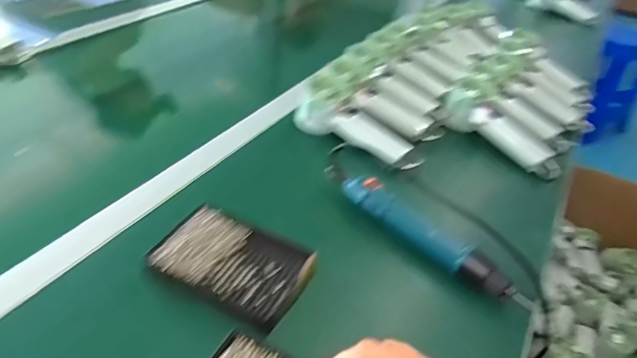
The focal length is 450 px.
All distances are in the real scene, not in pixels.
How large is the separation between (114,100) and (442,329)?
1399mm

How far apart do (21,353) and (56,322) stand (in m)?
0.04

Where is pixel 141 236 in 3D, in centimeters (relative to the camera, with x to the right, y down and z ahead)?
(-21.8, 7.0, 55.6)

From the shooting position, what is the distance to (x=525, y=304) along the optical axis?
428 mm

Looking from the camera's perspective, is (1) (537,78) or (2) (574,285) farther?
(2) (574,285)

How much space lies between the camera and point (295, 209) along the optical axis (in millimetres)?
549

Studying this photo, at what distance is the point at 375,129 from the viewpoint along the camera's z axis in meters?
0.63

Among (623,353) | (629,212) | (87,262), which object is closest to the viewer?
(87,262)

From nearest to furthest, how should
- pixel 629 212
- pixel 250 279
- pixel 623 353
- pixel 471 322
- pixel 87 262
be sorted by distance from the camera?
pixel 250 279, pixel 471 322, pixel 87 262, pixel 623 353, pixel 629 212

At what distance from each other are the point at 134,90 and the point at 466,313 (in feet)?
4.70

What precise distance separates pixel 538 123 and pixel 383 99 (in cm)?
24.0

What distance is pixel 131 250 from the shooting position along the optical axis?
1.798 feet

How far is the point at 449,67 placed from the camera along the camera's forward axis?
0.82 metres

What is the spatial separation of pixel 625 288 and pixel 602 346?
9.81 inches

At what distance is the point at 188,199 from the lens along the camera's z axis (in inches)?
22.37

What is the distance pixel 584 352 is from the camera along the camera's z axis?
105.6 centimetres

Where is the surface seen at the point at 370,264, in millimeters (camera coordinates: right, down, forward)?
(60, 98, 518)

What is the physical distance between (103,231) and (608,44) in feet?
7.97

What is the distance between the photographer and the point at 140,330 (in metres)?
0.54

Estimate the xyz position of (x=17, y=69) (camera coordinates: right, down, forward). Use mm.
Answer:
(-505, -183, 758)

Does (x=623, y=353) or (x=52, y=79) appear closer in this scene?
(x=623, y=353)

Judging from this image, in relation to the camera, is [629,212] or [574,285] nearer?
[574,285]

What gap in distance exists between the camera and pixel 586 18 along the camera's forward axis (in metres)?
1.26
